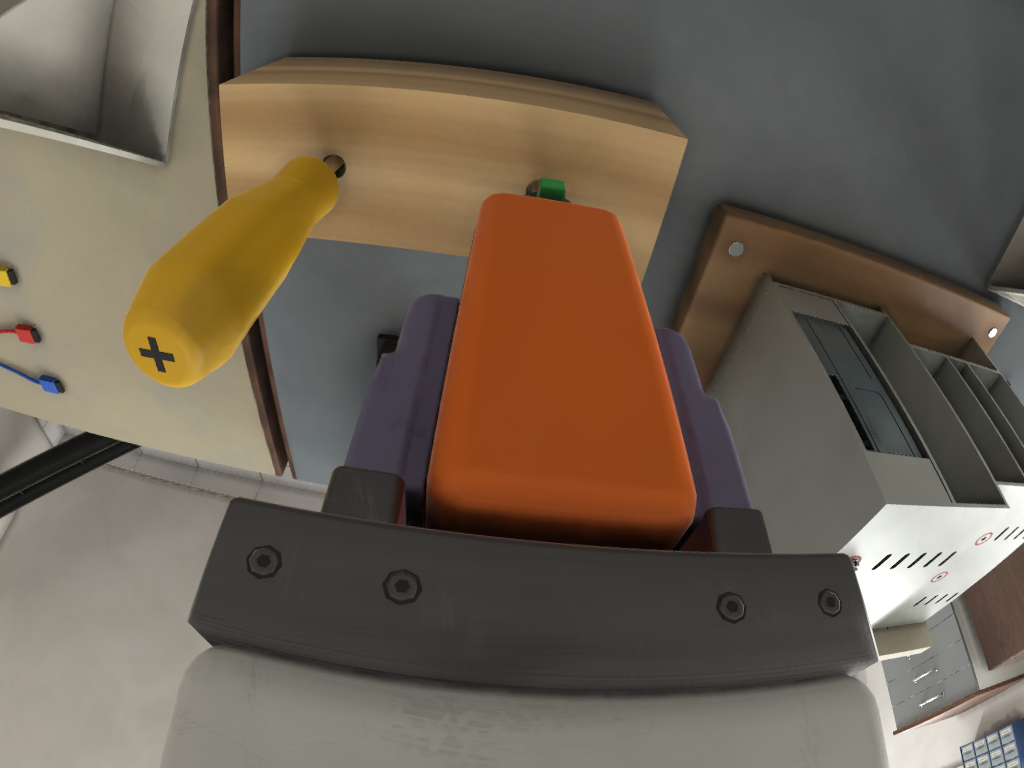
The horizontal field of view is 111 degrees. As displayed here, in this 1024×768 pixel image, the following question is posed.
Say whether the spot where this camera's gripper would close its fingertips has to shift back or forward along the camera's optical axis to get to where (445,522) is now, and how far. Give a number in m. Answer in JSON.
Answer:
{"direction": "back", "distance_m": 0.056}

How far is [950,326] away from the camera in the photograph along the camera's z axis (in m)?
0.287

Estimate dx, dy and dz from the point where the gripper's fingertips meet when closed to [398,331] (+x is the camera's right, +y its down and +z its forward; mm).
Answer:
(-81, -31, 210)

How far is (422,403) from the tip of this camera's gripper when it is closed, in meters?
0.046

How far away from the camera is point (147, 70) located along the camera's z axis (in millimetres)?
214

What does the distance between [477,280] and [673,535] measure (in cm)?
6.4

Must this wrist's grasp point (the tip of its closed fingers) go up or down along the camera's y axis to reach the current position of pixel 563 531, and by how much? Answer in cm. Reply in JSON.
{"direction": "down", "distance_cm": 2.4}

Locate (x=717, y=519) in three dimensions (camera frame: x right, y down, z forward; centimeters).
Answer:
(3.3, 2.2, 8.0)

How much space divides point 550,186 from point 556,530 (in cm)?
11.4

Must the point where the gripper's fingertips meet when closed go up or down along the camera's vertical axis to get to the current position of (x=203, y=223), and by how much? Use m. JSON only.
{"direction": "up", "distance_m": 0.039}

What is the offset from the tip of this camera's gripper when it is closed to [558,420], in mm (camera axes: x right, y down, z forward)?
(0, 9, -50)

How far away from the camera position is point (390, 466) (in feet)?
0.262

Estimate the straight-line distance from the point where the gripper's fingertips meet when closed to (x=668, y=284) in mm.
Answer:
205

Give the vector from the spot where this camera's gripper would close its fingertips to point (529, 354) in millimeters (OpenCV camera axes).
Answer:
(-4, -2, -39)

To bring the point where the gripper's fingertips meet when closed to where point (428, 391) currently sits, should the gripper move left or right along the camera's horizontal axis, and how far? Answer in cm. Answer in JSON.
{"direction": "left", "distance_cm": 2.2}

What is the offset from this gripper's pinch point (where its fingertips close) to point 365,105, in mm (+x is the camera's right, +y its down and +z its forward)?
(-63, -104, 48)

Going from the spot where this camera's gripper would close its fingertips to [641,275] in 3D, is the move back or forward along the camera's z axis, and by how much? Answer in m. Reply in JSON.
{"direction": "forward", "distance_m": 0.095}

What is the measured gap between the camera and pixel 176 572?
1.550 meters

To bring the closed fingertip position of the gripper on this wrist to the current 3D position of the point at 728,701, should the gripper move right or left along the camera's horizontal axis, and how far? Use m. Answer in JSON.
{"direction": "right", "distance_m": 0.020}

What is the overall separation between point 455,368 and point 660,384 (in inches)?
1.43
